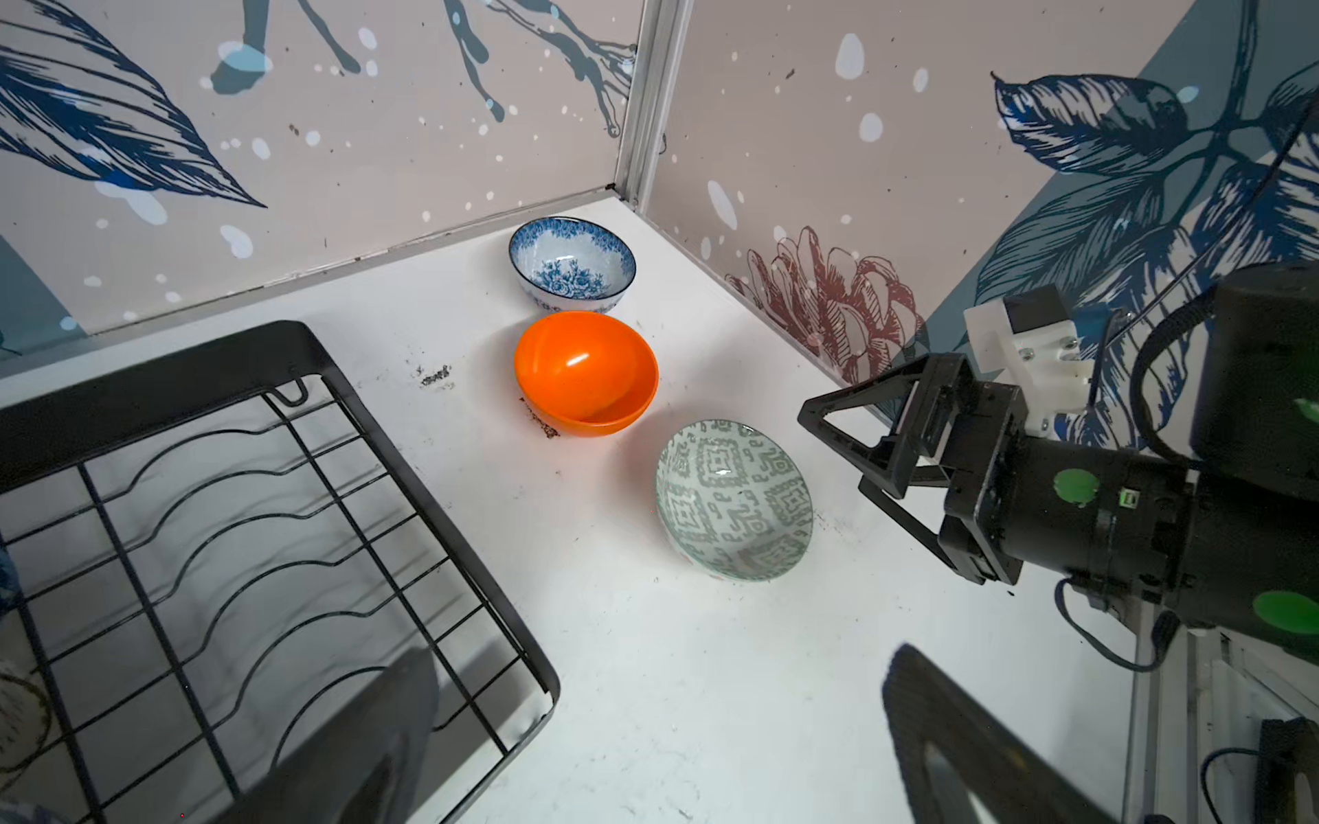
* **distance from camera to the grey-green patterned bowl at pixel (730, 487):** 38.3 centimetres
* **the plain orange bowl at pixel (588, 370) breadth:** 11.3 centimetres
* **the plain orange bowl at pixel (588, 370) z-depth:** 40.4 centimetres
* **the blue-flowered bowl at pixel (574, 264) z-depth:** 49.2 centimetres
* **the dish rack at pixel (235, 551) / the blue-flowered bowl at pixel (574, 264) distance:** 34.9 centimetres
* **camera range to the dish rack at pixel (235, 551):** 27.9 centimetres
